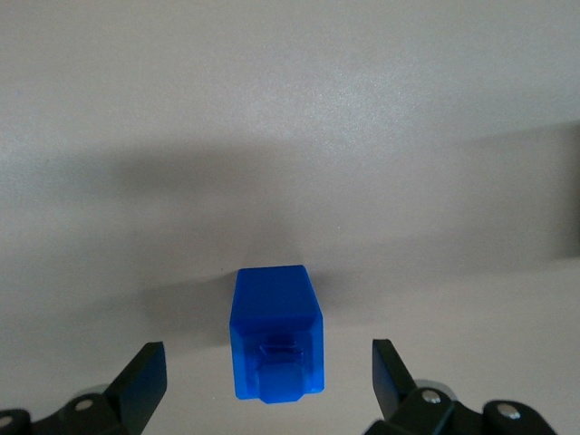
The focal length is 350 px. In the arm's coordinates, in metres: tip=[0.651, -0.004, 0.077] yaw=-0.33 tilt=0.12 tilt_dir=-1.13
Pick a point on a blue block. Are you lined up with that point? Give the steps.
Blue block: at (276, 314)
Going straight down, the gripper lands at: (271, 319)
Error right in the image ≈ 0.003 m
Error up in the image ≈ 0.002 m
Image right, in the arm's axes = (cos(yaw), sin(yaw)) = (cos(-0.33), sin(-0.33)) = (0.946, -0.324)
Image up, in the arm's axes = (-sin(yaw), cos(yaw)) = (0.324, 0.946)
Move = error right * image right + error up * image up = 0.003 * (0.946, -0.324) + 0.002 * (0.324, 0.946) = (0.003, 0.001) m
Target = tip + move = (0.651, -0.004) + (0.003, 0.001) = (0.654, -0.003) m
Distance to move = sqrt(0.003^2 + 0.001^2) = 0.003 m
Lined up (within 0.02 m)? 0.003 < 0.02, so yes
